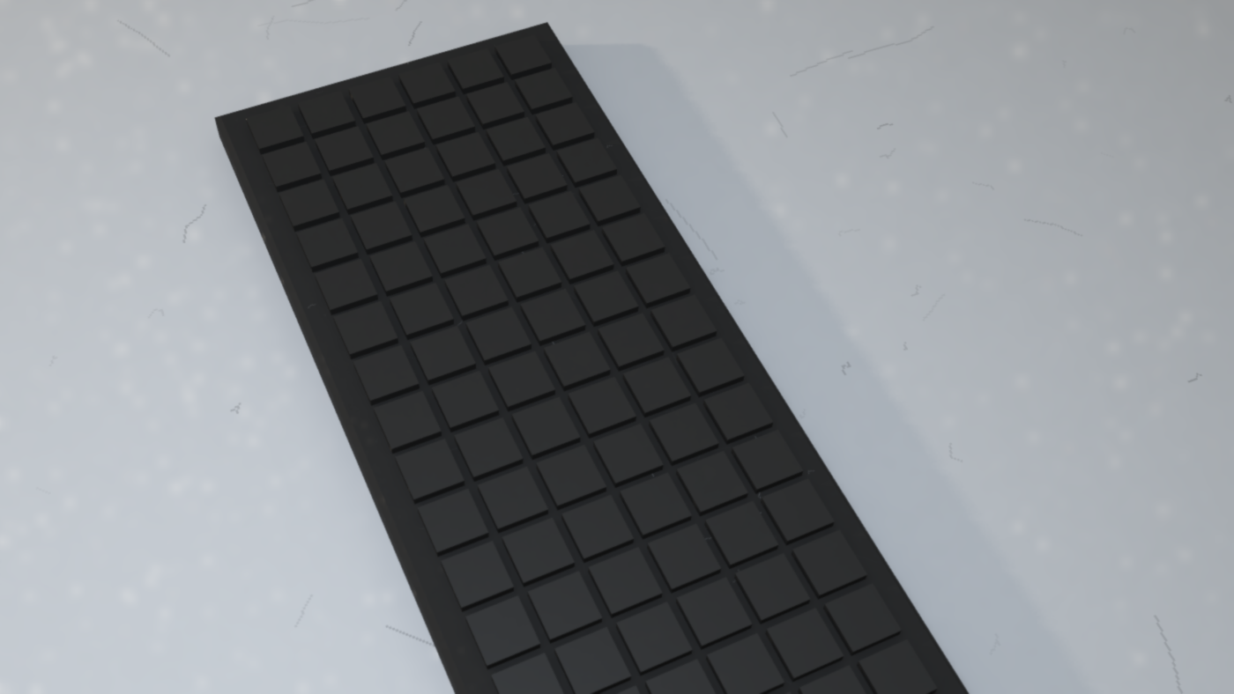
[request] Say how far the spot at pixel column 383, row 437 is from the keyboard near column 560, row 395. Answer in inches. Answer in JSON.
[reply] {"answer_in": 2.2}
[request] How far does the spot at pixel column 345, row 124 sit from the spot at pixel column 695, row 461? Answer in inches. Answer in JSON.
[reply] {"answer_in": 7.1}
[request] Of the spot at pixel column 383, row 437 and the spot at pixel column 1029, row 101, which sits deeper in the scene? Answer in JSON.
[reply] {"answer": "spot at pixel column 1029, row 101"}
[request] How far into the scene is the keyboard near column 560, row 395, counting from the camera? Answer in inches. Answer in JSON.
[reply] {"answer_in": 18.0}
